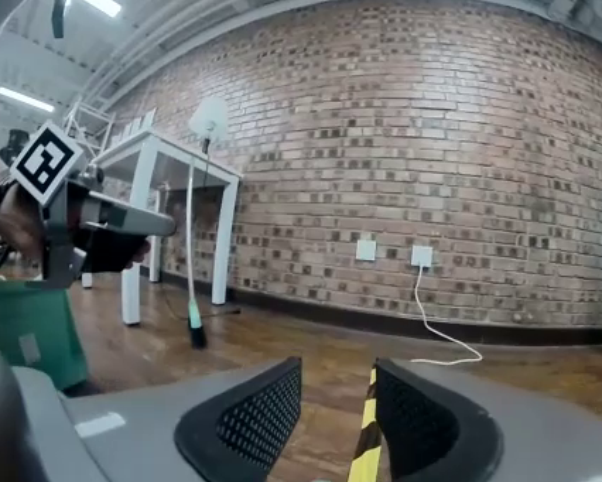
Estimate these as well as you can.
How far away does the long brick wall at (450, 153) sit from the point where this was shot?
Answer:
The long brick wall at (450, 153) sits about 815 millimeters away.
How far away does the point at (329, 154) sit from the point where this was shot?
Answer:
The point at (329, 154) sits about 1053 millimeters away.
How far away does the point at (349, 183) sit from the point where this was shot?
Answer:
The point at (349, 183) sits about 998 millimeters away.
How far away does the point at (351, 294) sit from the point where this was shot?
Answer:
The point at (351, 294) sits about 947 millimeters away.
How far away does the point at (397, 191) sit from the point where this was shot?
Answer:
The point at (397, 191) sits about 902 millimeters away.
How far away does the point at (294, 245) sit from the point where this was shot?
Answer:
The point at (294, 245) sits about 1085 millimeters away.
